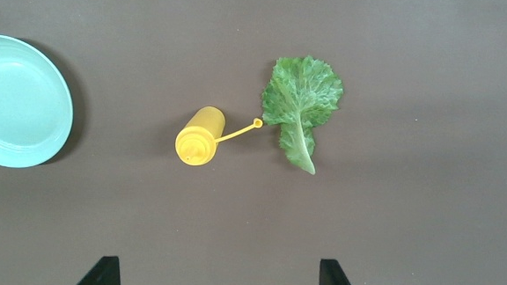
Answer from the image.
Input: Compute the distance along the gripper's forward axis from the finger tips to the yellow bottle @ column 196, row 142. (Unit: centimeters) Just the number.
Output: 22.1
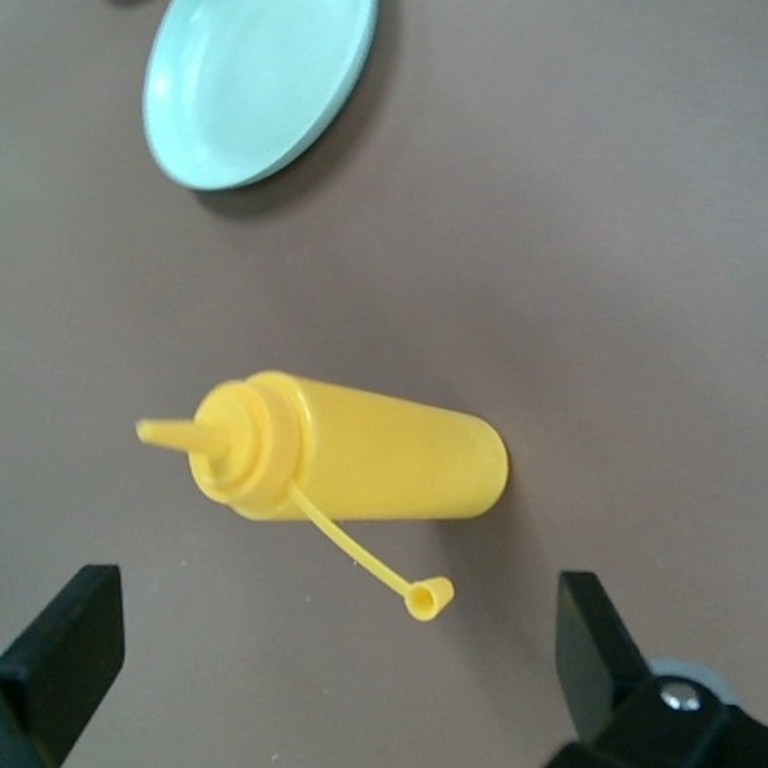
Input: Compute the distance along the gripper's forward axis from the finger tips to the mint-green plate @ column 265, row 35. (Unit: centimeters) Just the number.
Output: 35.7
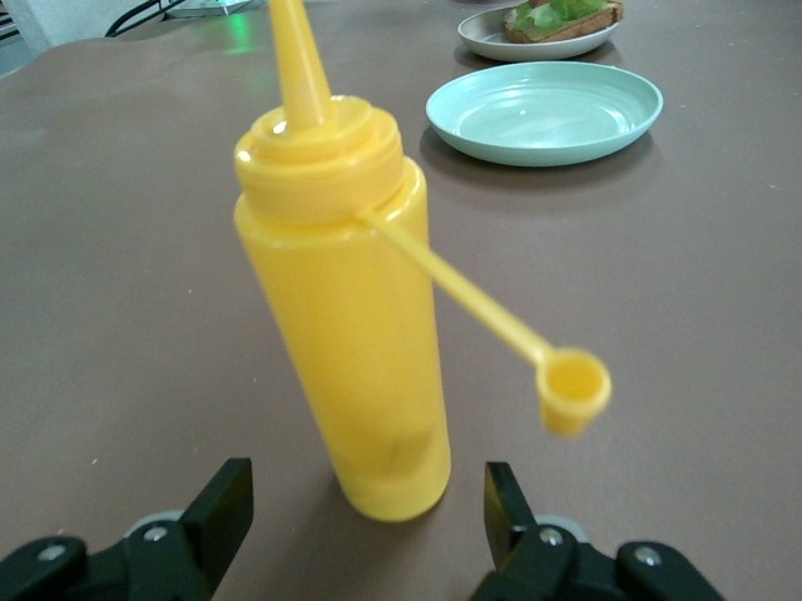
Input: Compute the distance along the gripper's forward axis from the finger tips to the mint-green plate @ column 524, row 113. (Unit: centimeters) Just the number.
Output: 31.2
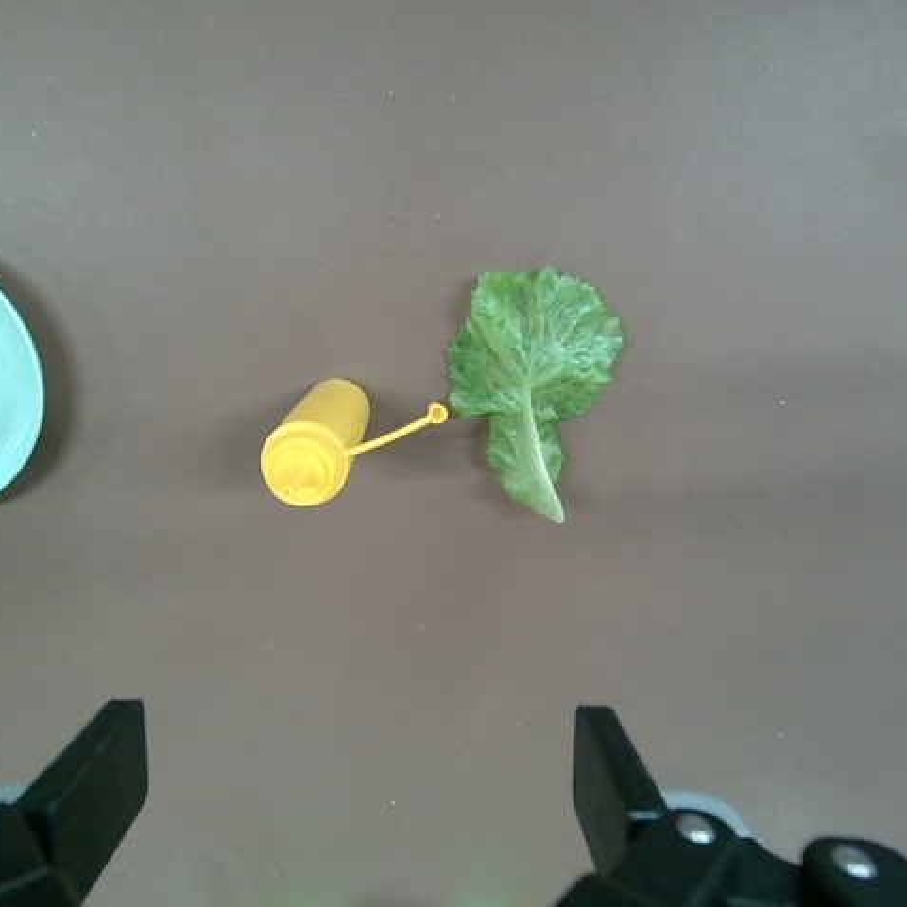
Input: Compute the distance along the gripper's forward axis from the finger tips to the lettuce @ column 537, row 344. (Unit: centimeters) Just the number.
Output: 34.1
